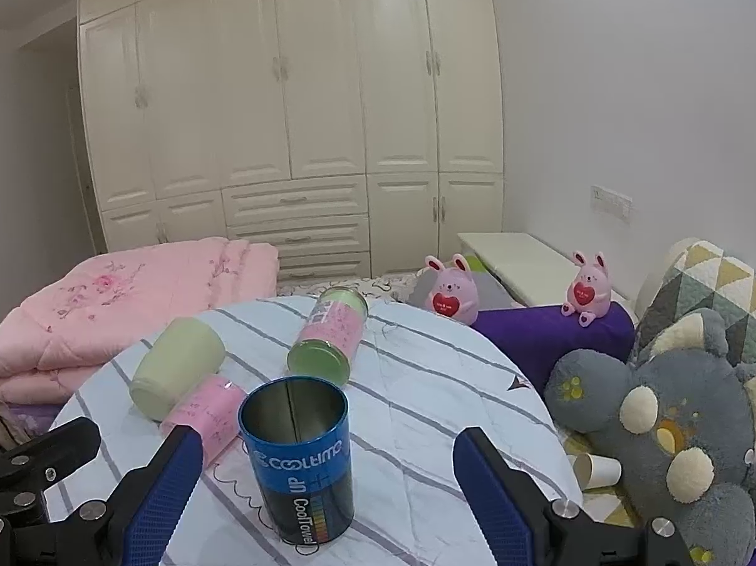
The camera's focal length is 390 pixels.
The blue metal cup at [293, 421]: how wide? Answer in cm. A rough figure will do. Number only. 6
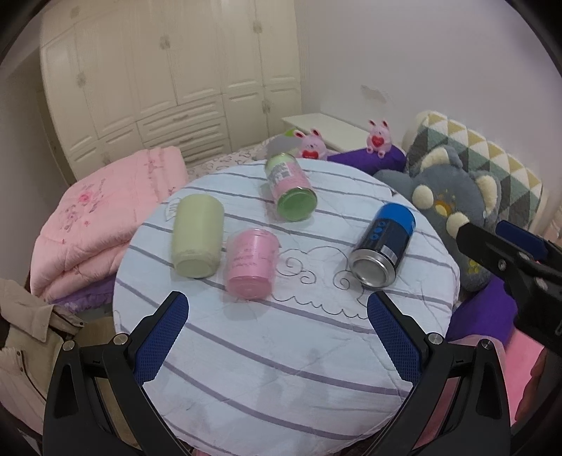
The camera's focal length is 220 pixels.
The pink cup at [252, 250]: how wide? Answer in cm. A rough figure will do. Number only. 6
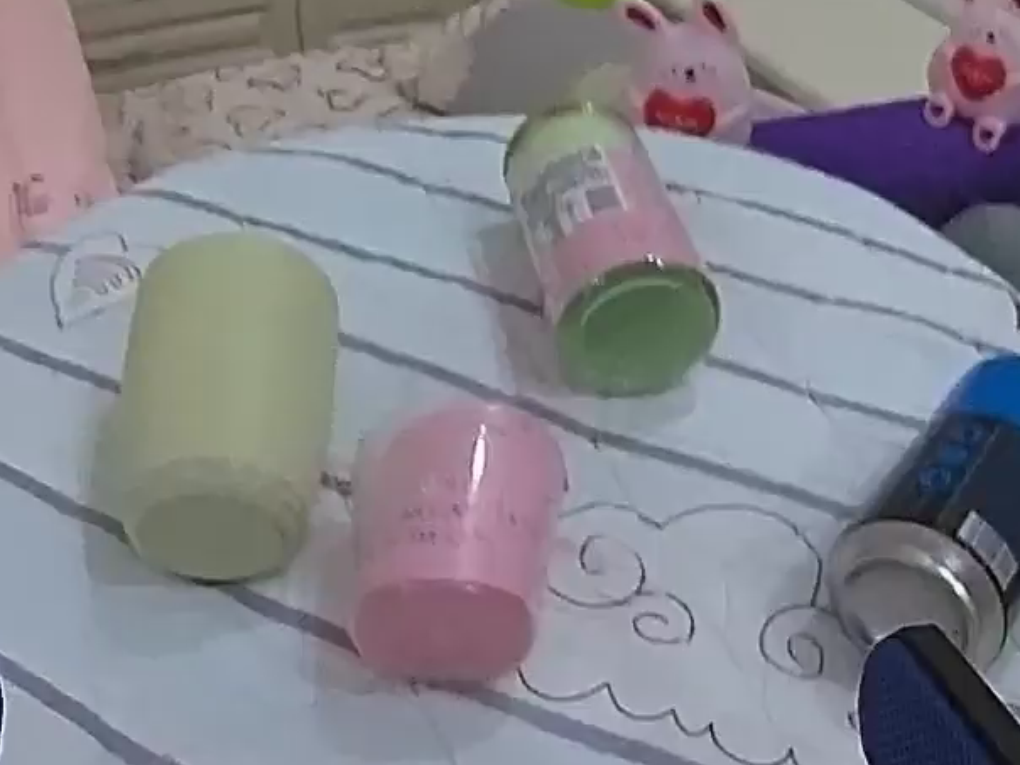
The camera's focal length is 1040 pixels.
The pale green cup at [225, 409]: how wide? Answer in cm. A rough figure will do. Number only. 7
